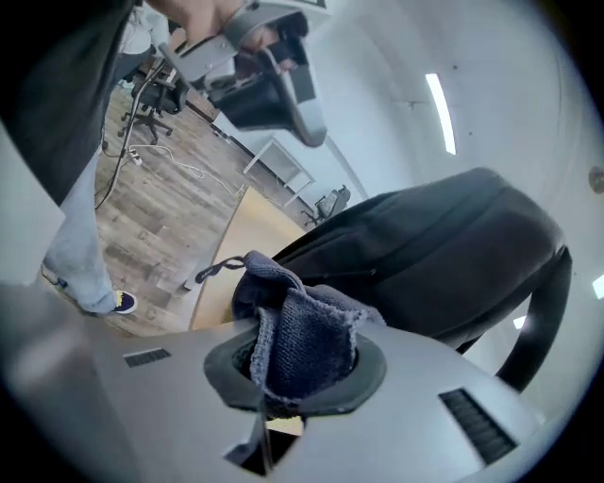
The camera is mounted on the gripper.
So how far away from us is the spot at (226, 250) in this picture (feet)? -> 0.8 feet.
Camera-wise, the spot at (196, 288) or the spot at (323, 195), which is closer? -> The spot at (196, 288).
What's the camera depth reading for the spot at (212, 136) (feet)? -> 6.4 feet.
Next, the distance between the spot at (226, 250) and the spot at (212, 136). In feet, please. -> 9.3 feet.
How much distance separates the camera from the spot at (374, 185) (feet)? -> 10.6 feet.
camera to the spot at (243, 238) distance pls
In feet, please. -> 1.0 feet.
What's the distance to the spot at (220, 174) from the camera position (feet)? -> 5.3 feet.
